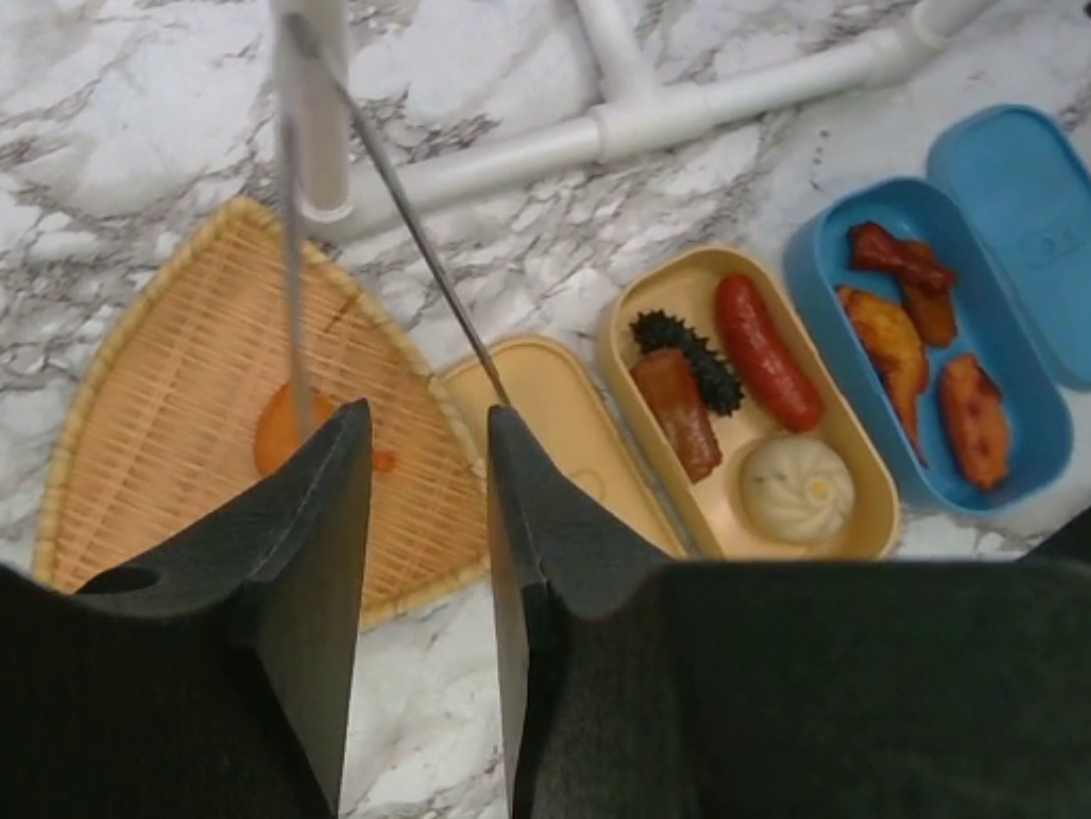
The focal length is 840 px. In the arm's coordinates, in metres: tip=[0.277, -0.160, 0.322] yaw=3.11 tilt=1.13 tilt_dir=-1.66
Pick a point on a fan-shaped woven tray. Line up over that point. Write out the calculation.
Fan-shaped woven tray: at (154, 445)
Spot straight below the gripper: (381, 496)
Gap right in the picture: about -0.117 m
Gap up in the picture: about 0.023 m
Picture right, in the arm's axes = (cos(yaw), sin(yaw)) = (cos(3.11), sin(3.11)) = (-1.000, 0.032)
Picture up, in the arm's axes = (-sin(yaw), cos(yaw)) = (-0.032, -1.000)
Move = gap right * picture right + gap up * picture up = -0.117 * (-1.000, 0.032) + 0.023 * (-0.032, -1.000) = (0.116, -0.027) m
Goal = tip + move = (0.277, -0.160) + (0.116, -0.027) = (0.393, -0.187) m
Length of the move = sqrt(0.116^2 + (-0.027)^2) = 0.119 m
Lined up before moving (within 0.02 m)? 0.119 >= 0.02, so no
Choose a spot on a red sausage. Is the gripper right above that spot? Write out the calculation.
Red sausage: at (760, 356)
Spot straight below the gripper: (381, 496)
Gap right in the picture: about 0.205 m
Gap up in the picture: about 0.075 m
Picture right, in the arm's axes = (cos(yaw), sin(yaw)) = (cos(3.11), sin(3.11)) = (-1.000, 0.032)
Picture up, in the arm's axes = (-sin(yaw), cos(yaw)) = (-0.032, -1.000)
Move = gap right * picture right + gap up * picture up = 0.205 * (-1.000, 0.032) + 0.075 * (-0.032, -1.000) = (-0.207, -0.068) m
Goal = tip + move = (0.277, -0.160) + (-0.207, -0.068) = (0.070, -0.228) m
Length of the move = sqrt((-0.207)^2 + (-0.068)^2) = 0.218 m
Lined up (within 0.02 m)? 0.218 >= 0.02, so no
